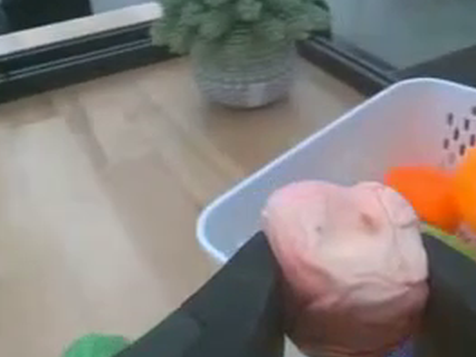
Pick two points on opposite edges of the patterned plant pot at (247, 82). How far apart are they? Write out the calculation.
True size: about 8.3 cm
Opposite edges: (198, 81), (294, 74)
Size in the image = sqrt((294 - 198)^2 + (81 - 74)^2) = 96 px
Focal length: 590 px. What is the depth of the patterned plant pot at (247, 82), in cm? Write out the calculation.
Depth = focal length * true size / size in the image = 590 * 8.3 / 96 = 51.0 cm
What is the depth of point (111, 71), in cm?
59.6
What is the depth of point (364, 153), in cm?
34.7
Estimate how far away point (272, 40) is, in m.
0.46
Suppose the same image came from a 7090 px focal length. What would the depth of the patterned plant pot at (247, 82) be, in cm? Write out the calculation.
Depth = focal length * true size / size in the image = 7090 * 8.3 / 96 = 613.0 cm
